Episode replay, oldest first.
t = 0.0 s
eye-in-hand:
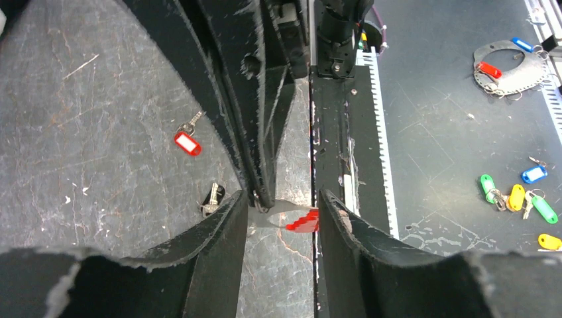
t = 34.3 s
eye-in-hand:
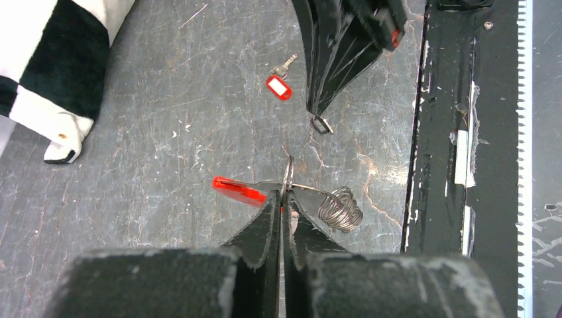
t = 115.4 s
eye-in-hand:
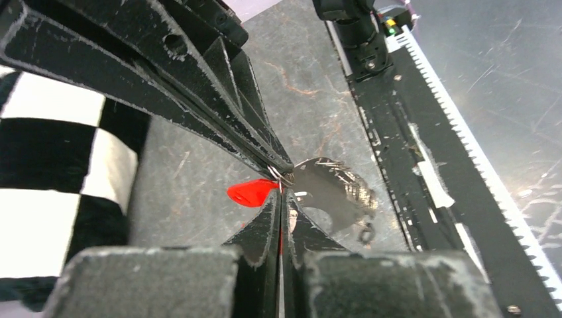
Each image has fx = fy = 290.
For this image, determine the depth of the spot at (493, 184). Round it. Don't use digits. Thirty-five centimetres
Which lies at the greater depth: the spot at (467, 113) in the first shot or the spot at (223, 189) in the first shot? The spot at (467, 113) in the first shot
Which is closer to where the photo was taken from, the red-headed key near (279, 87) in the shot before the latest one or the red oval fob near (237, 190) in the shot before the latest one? The red oval fob
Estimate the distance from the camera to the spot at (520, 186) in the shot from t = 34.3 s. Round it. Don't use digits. Thirty-two centimetres
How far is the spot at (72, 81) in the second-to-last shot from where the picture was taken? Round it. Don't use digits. Forty-four centimetres
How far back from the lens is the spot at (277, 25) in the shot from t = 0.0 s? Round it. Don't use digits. Fourteen centimetres
